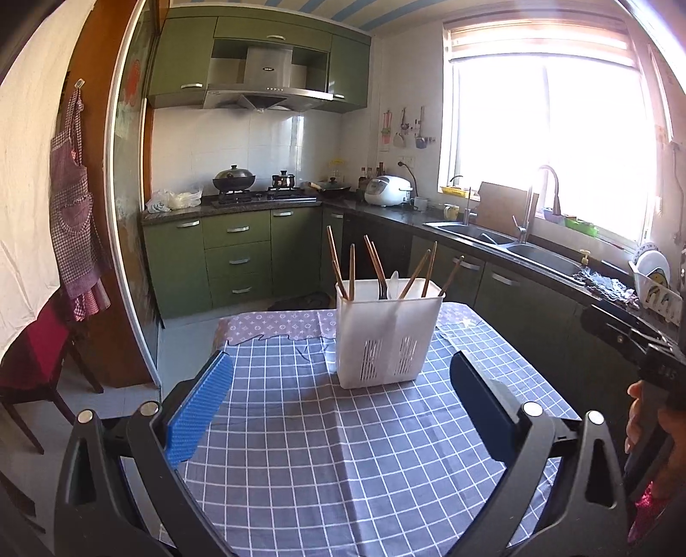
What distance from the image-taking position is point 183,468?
0.22 meters

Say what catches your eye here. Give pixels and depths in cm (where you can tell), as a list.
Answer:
- double sink (510, 246)
- red chair (30, 368)
- white plastic utensil holder (388, 338): 35.0 cm
- white spoon (393, 280): 38.4 cm
- checked tablecloth (334, 463): 26.3 cm
- apron (72, 223)

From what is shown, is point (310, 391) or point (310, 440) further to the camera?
point (310, 391)

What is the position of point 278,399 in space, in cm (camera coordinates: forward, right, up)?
(35.6, -9.3, -17.7)

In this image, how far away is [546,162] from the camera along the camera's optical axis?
1.04m

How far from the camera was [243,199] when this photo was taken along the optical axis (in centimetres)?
175.1

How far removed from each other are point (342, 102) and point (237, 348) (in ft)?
6.89

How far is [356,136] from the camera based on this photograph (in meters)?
2.15

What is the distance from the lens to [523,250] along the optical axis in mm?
1058

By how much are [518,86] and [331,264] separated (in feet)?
6.09

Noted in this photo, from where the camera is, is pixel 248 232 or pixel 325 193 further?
pixel 325 193

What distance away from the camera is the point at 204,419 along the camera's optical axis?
0.08m

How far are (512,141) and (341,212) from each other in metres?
1.23

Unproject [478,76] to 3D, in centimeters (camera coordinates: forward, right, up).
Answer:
(121.3, 94.9, 140.9)

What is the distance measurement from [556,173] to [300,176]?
79.93 inches

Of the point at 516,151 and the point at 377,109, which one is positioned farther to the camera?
the point at 377,109

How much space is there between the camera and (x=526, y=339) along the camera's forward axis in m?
0.78

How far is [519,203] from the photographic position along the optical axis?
1.17m
